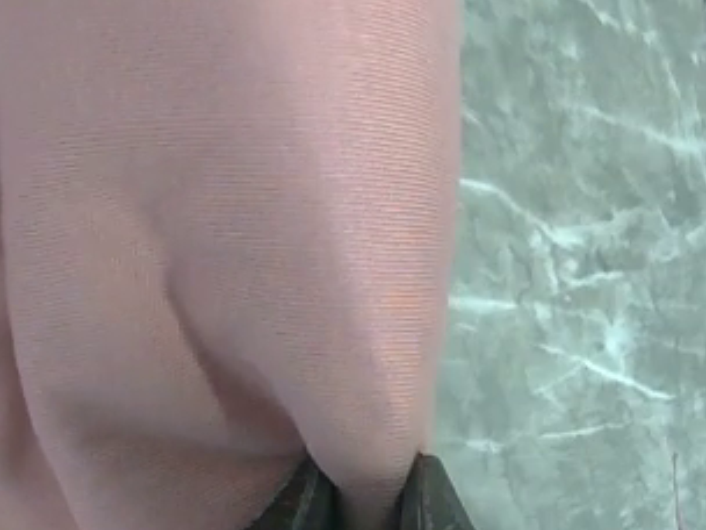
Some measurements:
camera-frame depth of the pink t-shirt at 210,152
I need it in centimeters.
roughly 12.7 centimeters
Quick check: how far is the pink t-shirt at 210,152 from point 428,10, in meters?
roughly 0.035 meters
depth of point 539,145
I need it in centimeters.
roughly 23.6 centimeters
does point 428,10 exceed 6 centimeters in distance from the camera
yes
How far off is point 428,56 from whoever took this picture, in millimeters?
roughly 125 millimeters
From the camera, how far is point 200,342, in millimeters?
roughly 133 millimeters
